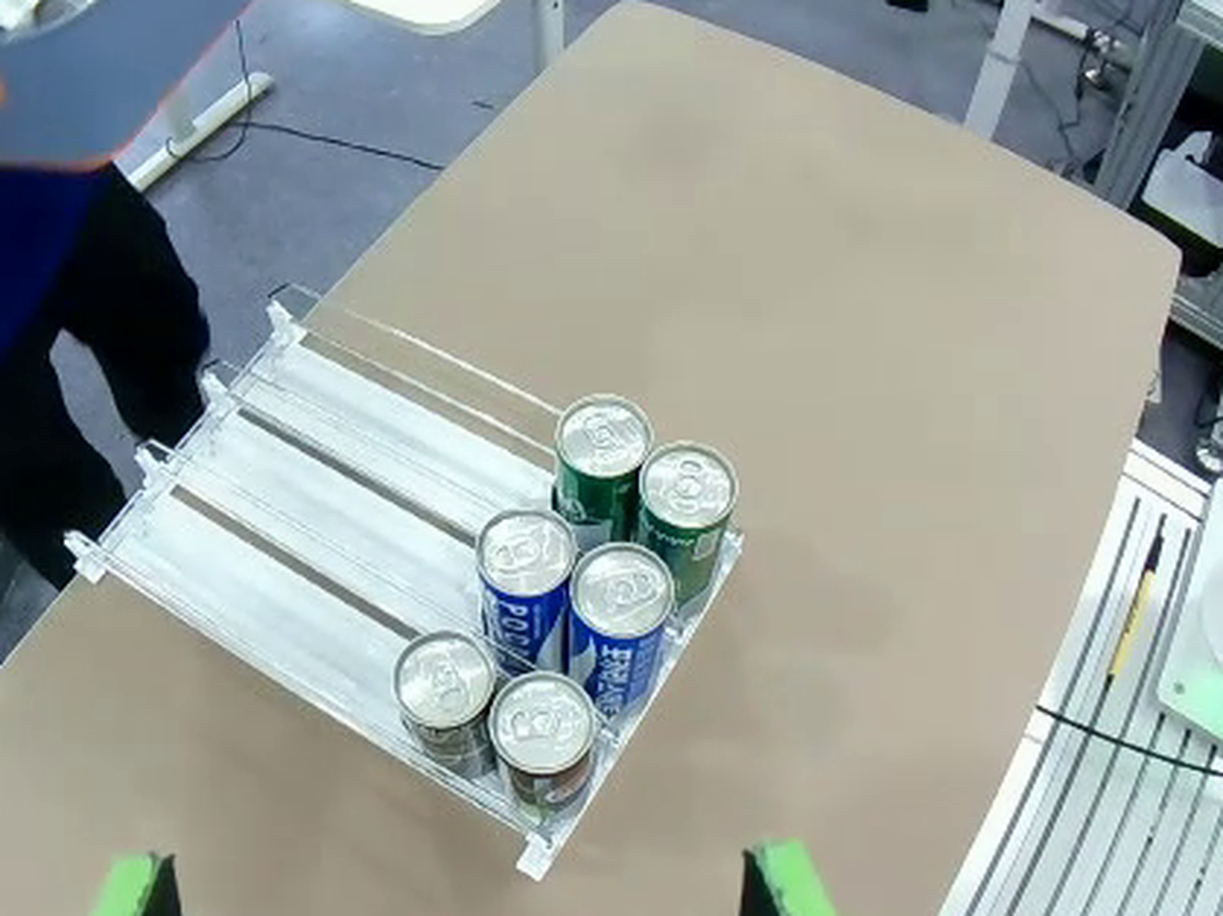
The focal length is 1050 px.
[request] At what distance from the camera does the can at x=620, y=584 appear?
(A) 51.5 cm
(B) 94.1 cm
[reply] (A)
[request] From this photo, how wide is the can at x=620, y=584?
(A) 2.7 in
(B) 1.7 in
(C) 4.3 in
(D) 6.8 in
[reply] (B)
